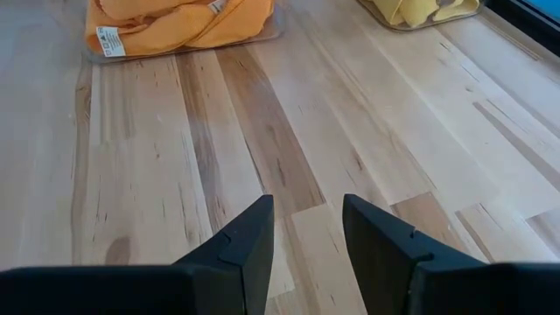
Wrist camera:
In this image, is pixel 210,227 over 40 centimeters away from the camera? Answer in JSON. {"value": false}
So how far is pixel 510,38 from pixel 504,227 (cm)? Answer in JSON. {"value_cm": 26.1}
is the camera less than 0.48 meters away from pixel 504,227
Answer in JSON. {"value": true}
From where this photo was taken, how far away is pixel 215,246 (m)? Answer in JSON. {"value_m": 0.066}
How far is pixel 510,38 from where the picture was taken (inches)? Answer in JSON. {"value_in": 13.4}
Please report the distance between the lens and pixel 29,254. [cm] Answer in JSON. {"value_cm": 19.8}
